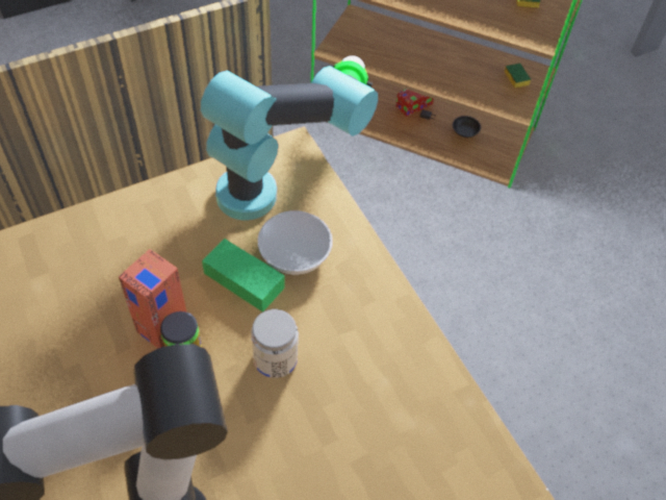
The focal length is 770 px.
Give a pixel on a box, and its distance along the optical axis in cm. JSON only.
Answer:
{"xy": [152, 294], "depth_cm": 130.2}

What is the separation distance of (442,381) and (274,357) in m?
0.323

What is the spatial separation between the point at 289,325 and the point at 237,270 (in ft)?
0.677

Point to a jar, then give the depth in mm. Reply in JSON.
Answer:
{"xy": [275, 344], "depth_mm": 1336}

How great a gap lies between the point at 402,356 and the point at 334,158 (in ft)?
4.897

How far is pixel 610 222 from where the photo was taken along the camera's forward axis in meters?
2.730

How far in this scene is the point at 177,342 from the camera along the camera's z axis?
1.327 meters

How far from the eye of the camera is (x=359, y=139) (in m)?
2.915

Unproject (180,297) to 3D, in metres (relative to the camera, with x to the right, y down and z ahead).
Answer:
(-0.278, 0.086, 1.394)

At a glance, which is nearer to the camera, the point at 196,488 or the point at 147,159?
the point at 196,488

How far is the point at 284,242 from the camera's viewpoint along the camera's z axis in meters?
1.603

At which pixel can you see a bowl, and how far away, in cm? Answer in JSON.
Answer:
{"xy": [295, 242], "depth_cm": 160.5}

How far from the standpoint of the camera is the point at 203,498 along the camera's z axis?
4.125ft

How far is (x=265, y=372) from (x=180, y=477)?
1.354 feet

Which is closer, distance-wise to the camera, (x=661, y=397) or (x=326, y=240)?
(x=326, y=240)

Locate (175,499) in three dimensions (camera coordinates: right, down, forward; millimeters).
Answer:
(-221, 350, 1072)

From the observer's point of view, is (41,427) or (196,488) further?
(196,488)

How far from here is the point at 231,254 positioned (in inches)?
60.12

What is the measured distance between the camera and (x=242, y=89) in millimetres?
1416

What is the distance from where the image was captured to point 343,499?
4.275 feet
